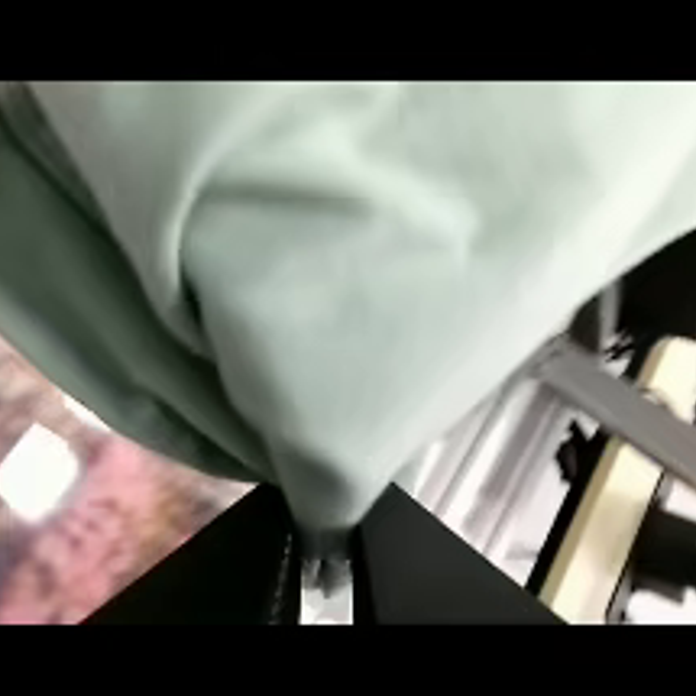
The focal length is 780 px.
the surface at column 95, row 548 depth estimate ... 9.8 inches
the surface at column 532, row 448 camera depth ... 24.7 inches
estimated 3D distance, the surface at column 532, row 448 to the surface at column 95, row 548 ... 17.5 inches
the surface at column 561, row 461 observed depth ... 27.5 inches
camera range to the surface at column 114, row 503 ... 9.9 inches
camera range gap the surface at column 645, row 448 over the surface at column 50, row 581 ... 9.2 inches
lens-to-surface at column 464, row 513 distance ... 19.7 inches
